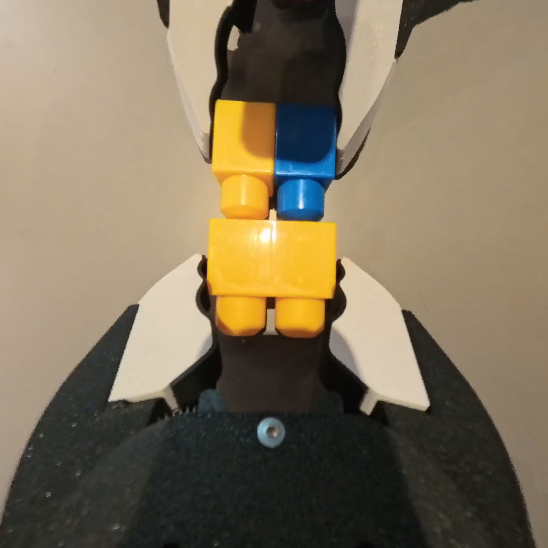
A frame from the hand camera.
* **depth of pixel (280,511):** 3.9 cm
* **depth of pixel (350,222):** 14.8 cm
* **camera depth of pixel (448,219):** 14.9 cm
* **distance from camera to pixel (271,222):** 11.5 cm
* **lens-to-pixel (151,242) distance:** 14.5 cm
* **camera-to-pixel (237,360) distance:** 14.1 cm
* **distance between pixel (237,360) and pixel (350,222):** 11.2 cm
